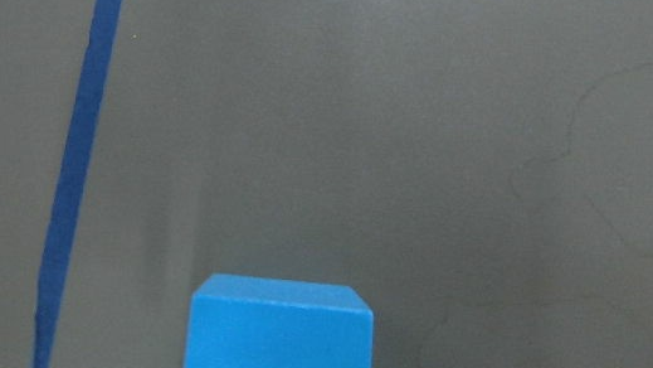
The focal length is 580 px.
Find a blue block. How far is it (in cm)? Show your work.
Position in the image: (271, 343)
Endpoints: (187, 339), (371, 350)
Size in pixels = √((371 − 187)² + (350 − 339)²) = 184 px
Real size ≈ 4.6 cm
Depth = focal length × real size / size in pixels = 580 × 4.6 / 184 = 14.5 cm
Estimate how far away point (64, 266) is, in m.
0.208
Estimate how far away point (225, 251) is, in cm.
20.7
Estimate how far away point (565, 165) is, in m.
0.210
